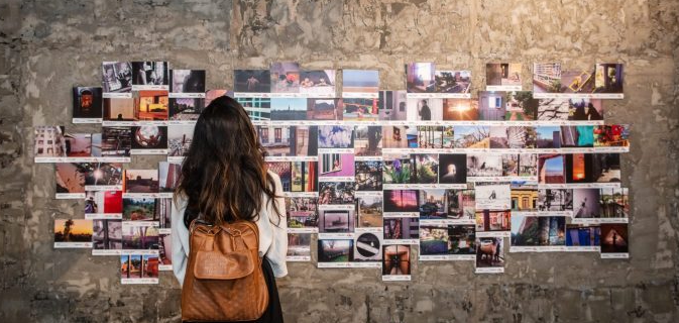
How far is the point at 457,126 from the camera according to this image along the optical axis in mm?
3051

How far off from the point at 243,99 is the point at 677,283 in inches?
119

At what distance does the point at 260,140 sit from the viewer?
9.85ft

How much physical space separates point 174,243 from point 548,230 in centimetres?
228

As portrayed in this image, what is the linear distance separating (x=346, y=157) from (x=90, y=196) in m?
1.60

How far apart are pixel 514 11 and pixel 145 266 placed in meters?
2.81

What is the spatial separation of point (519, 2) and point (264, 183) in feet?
7.02

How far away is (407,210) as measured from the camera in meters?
3.05

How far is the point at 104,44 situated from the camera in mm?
3021

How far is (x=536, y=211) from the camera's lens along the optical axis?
3074 mm

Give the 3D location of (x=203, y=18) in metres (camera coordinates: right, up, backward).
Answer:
(-0.85, 0.89, -3.03)

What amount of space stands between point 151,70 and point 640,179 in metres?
3.18

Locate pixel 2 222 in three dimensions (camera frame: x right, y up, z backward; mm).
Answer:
(-2074, -376, -2988)

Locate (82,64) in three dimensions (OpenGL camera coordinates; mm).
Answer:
(-1601, 606, -3021)

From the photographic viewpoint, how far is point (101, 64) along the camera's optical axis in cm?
302

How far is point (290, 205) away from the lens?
3010 millimetres

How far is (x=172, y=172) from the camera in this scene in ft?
9.85

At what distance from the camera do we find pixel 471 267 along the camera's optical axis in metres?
3.05
